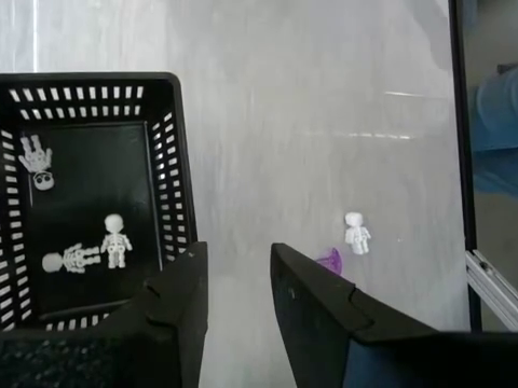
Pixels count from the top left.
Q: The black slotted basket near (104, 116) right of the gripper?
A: no
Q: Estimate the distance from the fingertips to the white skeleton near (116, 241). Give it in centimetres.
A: 13.8
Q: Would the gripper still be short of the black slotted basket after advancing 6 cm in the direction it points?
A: yes
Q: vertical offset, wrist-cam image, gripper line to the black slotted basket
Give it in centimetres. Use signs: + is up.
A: +2.7
